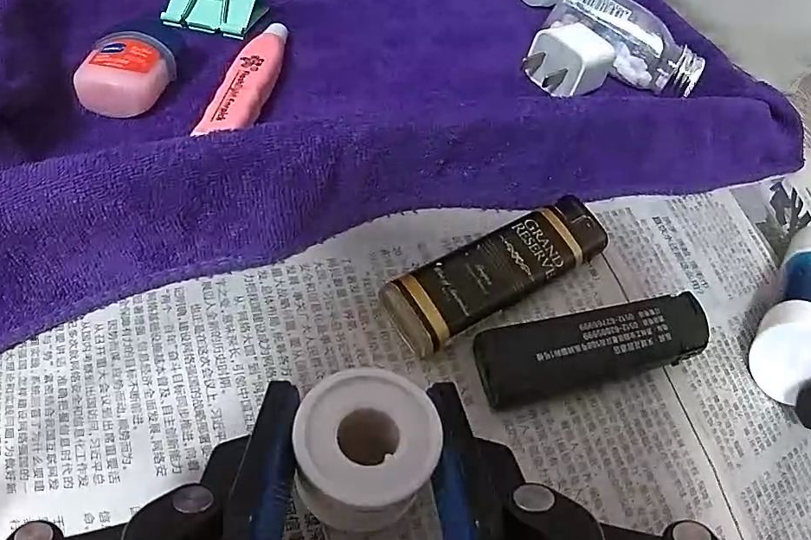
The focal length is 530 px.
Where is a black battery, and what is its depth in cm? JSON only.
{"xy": [539, 359], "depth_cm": 13.2}
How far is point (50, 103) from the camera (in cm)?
16.2
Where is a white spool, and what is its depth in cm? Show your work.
Pixel: (366, 433)
Opposite edges: (293, 450), (440, 450)
Apparent span = 440 - 293 = 147 px
Real span: about 2.8 cm
Depth = focal length * real span / apparent span = 530 * 2.8 / 147 = 10.1 cm
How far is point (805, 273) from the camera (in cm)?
13.4
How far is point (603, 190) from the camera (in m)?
0.180
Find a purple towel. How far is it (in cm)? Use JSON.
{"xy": [29, 211], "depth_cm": 11.1}
